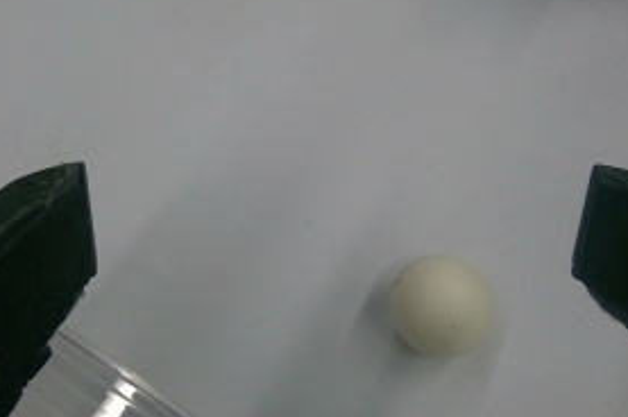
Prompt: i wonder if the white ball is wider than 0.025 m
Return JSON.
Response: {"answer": true}

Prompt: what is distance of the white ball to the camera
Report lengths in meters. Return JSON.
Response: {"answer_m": 0.185}

